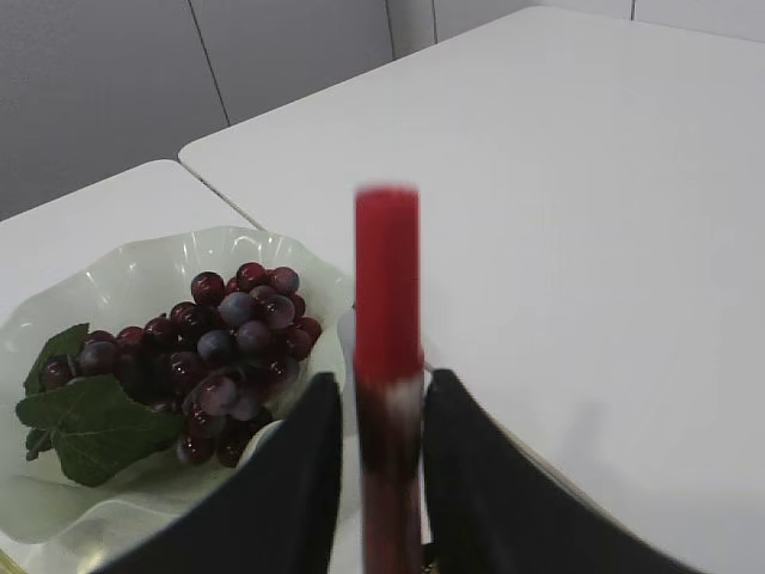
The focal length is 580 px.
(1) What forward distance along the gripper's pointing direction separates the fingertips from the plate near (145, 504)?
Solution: about 9 cm
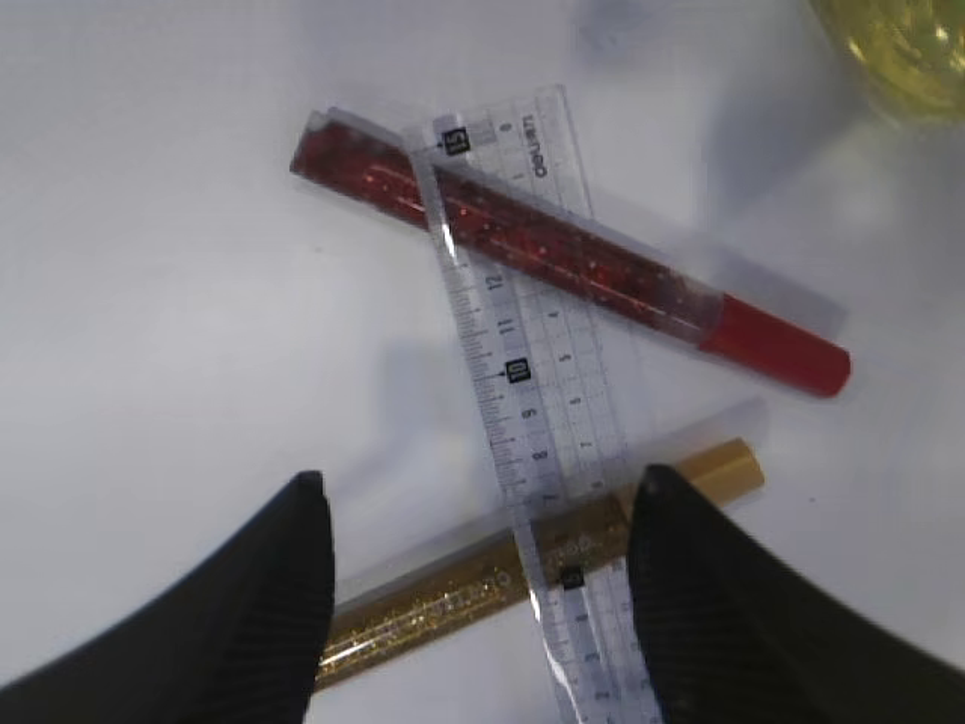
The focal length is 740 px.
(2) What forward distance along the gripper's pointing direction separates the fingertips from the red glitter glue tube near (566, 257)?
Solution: about 5 cm
